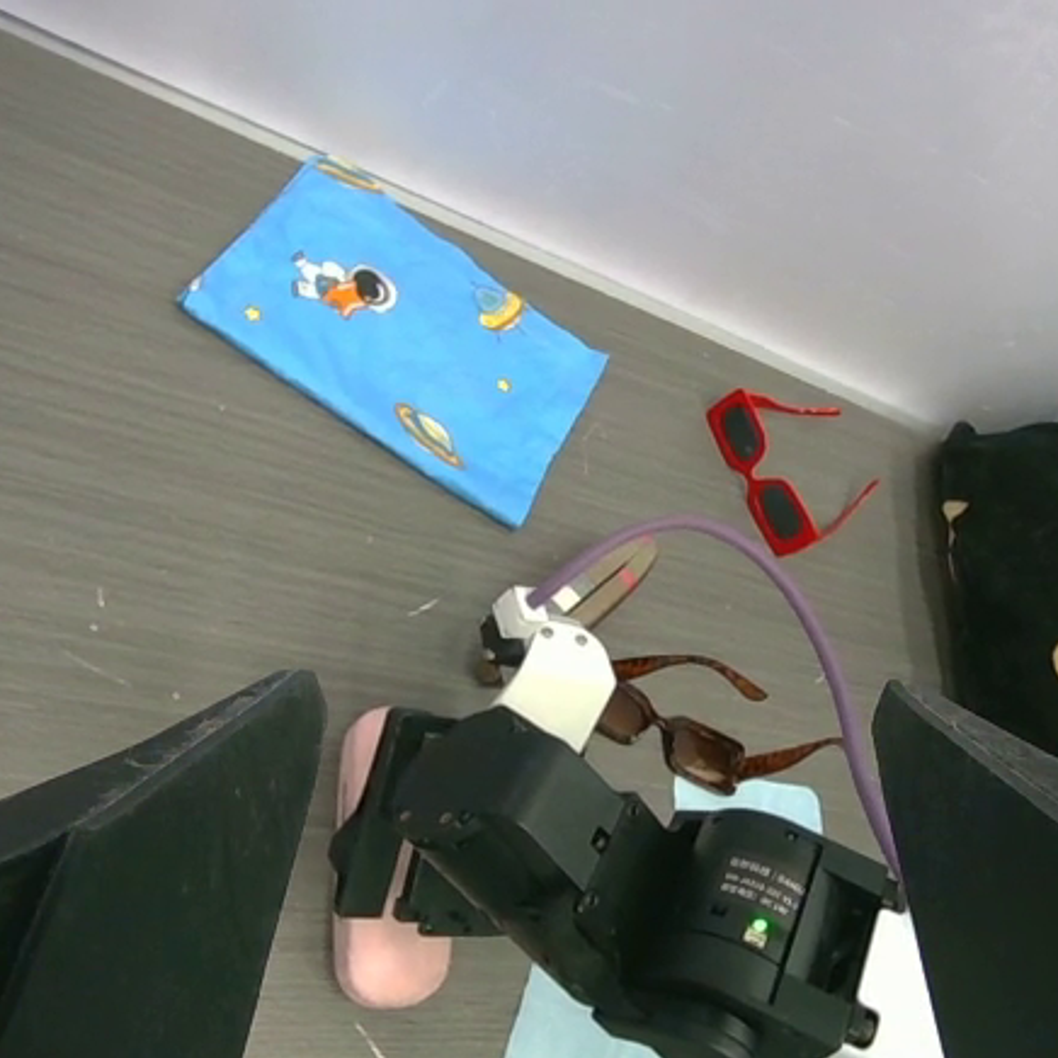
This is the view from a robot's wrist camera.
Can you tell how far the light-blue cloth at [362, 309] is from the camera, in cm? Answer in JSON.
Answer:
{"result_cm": 66.6}
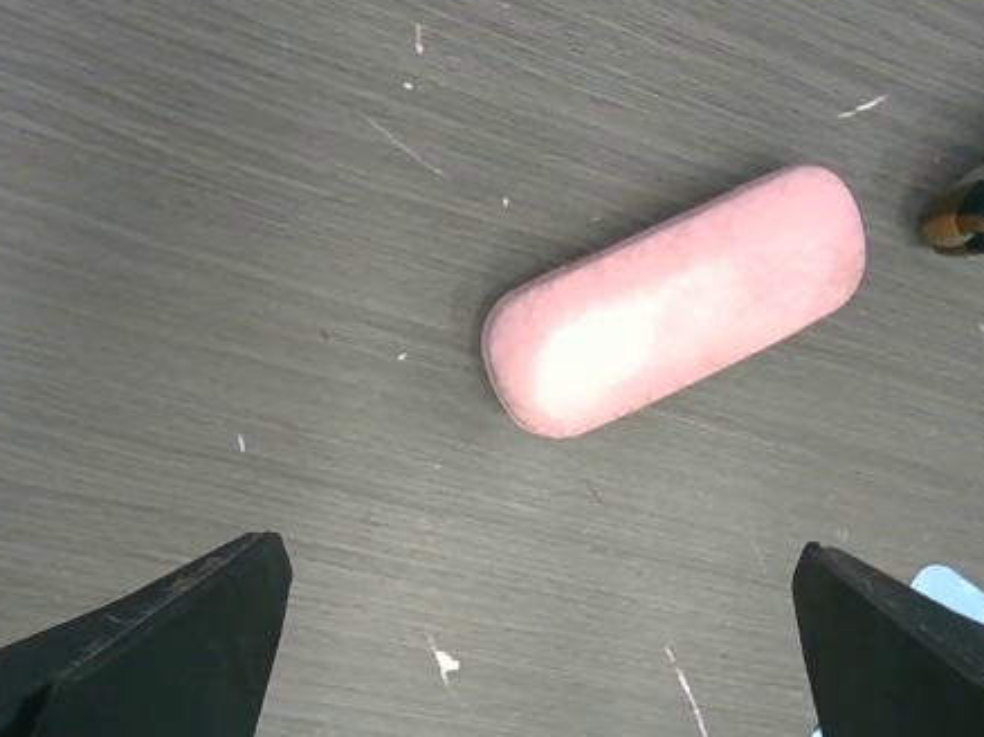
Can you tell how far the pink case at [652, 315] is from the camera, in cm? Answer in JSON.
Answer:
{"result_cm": 32.5}
